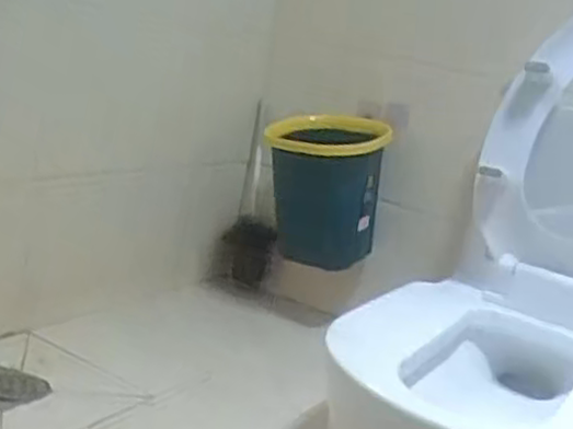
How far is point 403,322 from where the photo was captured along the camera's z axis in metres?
1.329

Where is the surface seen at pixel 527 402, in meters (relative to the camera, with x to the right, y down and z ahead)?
(0.417, 0.325, 1.407)

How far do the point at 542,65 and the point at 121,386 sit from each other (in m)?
0.983

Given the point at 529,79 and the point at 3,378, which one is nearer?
the point at 3,378

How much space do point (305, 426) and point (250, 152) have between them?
0.858 meters

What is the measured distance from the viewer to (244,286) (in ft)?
6.085

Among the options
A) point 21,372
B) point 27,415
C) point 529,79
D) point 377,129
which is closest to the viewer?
point 27,415

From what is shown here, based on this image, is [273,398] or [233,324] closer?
[273,398]

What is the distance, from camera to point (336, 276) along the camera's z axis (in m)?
1.847

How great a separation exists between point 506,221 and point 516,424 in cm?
41.6

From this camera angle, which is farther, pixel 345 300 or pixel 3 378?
pixel 345 300

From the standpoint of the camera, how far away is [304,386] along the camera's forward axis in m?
1.498

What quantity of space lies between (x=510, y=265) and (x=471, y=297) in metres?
0.092

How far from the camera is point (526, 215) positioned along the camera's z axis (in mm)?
1613

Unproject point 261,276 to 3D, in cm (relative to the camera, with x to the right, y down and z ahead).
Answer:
(-6.0, 14.4, 185.0)

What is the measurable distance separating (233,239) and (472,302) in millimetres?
562

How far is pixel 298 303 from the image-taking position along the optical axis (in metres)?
1.916

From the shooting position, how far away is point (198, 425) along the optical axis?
1.334 metres

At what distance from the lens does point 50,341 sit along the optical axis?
4.540 feet

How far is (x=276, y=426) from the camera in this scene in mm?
1375

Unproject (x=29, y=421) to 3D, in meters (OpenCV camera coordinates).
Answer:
(-0.400, 0.322, 1.221)

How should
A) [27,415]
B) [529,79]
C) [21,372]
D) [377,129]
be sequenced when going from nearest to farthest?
[27,415]
[21,372]
[529,79]
[377,129]

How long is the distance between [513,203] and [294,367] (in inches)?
21.24
